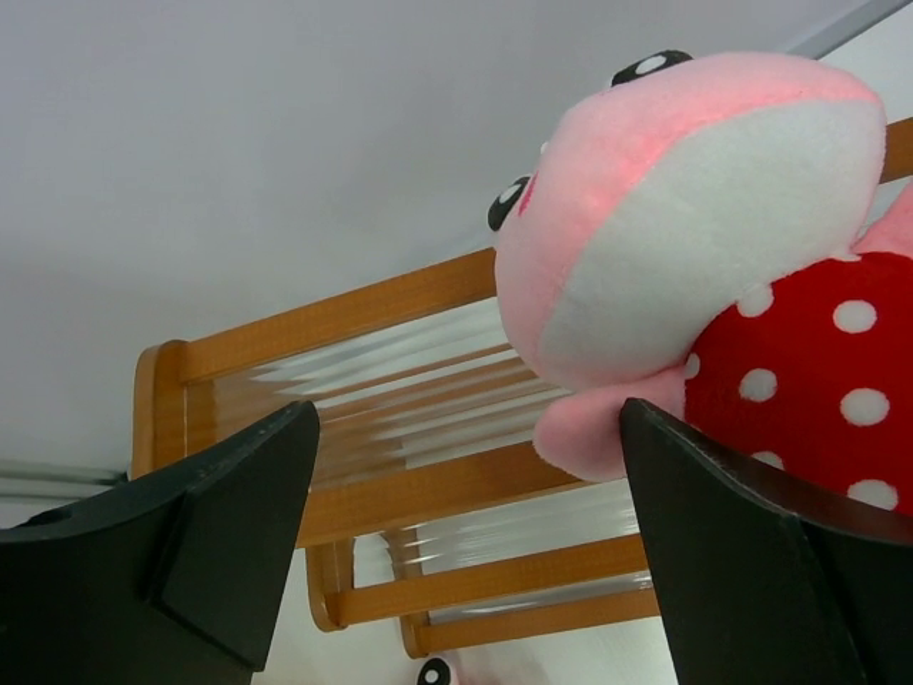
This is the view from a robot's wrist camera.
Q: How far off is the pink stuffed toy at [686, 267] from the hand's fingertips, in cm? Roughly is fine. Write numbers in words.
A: Seven centimetres
